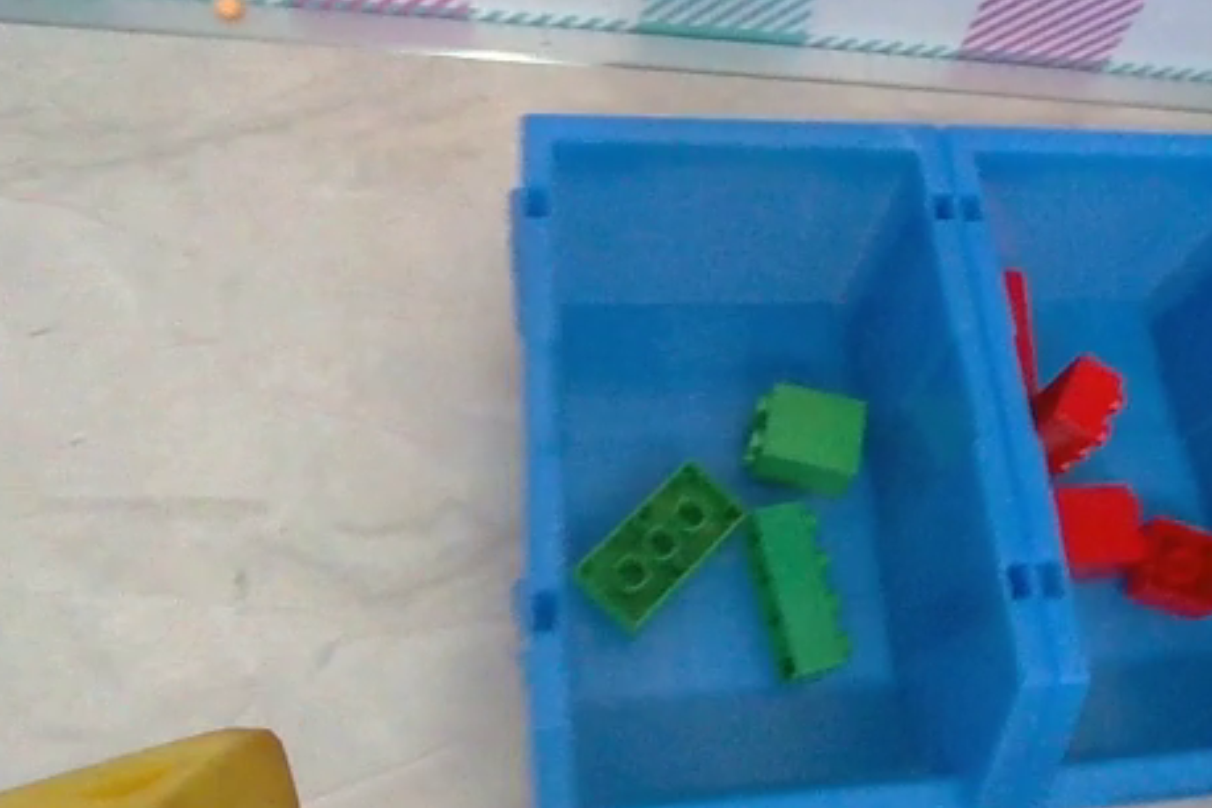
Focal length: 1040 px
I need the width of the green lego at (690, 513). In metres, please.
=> The green lego at (690, 513) is approximately 0.031 m in width.
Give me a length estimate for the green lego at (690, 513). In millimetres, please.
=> The estimate for the length of the green lego at (690, 513) is 64 mm.
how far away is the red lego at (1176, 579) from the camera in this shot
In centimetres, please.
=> The z-distance from the camera to the red lego at (1176, 579) is 42.7 cm.
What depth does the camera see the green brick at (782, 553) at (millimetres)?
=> The distance between the lens and the green brick at (782, 553) is 387 mm.
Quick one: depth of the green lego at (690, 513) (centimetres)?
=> From the viewpoint of this photo, the green lego at (690, 513) is 40.3 cm away.
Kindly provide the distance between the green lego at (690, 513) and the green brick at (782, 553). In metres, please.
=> The distance of the green lego at (690, 513) from the green brick at (782, 553) is about 0.041 m.
